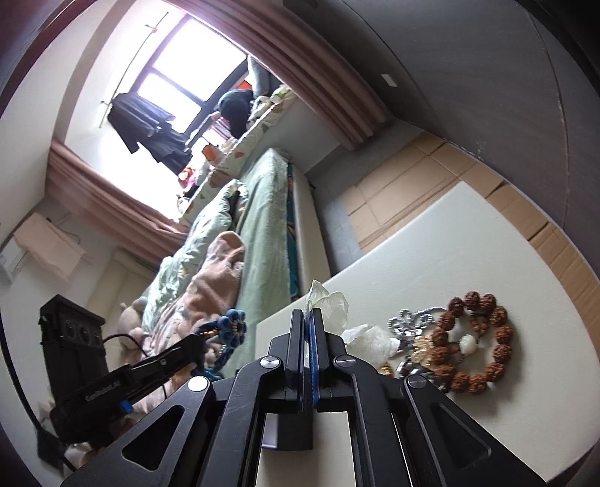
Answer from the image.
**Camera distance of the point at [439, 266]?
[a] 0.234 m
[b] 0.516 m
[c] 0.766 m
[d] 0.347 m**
[a] 0.234 m

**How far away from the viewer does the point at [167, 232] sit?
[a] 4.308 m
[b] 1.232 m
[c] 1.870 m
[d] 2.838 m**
[c] 1.870 m

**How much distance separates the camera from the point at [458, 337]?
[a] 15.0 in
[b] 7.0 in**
[b] 7.0 in

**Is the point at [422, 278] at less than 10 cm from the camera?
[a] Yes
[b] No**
[b] No

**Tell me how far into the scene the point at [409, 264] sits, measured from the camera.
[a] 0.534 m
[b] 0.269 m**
[b] 0.269 m

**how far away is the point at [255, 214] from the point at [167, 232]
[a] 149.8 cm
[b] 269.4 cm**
[a] 149.8 cm

